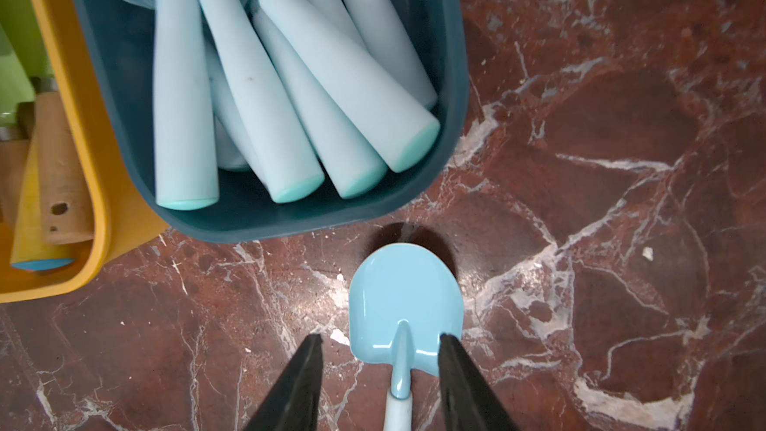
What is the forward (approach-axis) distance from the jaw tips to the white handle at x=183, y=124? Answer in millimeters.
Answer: Measured along the approach axis, the fingertips are short of the white handle at x=183, y=124 by 68 mm.
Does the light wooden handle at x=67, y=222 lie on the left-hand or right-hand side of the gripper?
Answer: The side of the gripper that the light wooden handle at x=67, y=222 is on is the left.
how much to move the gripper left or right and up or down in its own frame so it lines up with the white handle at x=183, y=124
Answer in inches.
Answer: In the gripper's frame, pointing the fingers straight at the white handle at x=183, y=124 calls for a shift of 3.6 in to the left and 1.9 in up.
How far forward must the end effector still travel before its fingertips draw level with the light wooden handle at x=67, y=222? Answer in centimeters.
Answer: Looking down the gripper's axis, the fingertips are behind the light wooden handle at x=67, y=222 by 6.6 cm.
